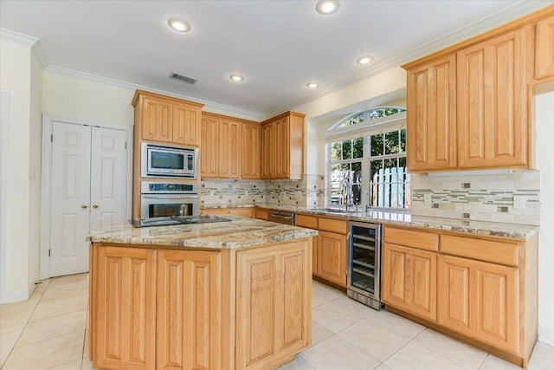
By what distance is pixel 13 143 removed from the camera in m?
2.69

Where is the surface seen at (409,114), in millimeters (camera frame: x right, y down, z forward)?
(1345, -715, 2625)

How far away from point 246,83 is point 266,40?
1.17 meters

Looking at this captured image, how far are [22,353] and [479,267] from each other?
340cm

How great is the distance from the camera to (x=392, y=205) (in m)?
3.44

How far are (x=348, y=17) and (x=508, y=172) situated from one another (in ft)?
6.30

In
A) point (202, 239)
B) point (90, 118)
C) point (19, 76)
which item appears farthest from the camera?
point (90, 118)

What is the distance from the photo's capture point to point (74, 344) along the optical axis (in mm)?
1986

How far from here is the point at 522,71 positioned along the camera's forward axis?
195 centimetres

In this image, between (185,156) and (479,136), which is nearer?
(479,136)

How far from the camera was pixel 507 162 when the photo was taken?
6.61 ft

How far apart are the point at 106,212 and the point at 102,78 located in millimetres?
1889

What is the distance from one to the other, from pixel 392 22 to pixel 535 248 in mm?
2231

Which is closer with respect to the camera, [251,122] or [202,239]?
[202,239]

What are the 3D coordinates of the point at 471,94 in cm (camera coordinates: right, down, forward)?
(166, -77, 220)

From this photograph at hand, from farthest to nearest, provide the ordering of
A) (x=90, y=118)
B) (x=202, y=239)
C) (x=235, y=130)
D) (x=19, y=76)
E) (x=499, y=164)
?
(x=235, y=130) > (x=90, y=118) > (x=19, y=76) > (x=499, y=164) > (x=202, y=239)

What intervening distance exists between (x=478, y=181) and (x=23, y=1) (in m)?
4.34

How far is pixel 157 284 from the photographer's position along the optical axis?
1.54 meters

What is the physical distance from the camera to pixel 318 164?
4602 mm

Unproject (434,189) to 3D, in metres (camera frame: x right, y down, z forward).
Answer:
(1.70, 0.05, 2.77)

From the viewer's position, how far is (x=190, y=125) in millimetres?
3859

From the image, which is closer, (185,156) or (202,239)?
(202,239)

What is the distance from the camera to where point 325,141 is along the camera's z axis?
4539 millimetres
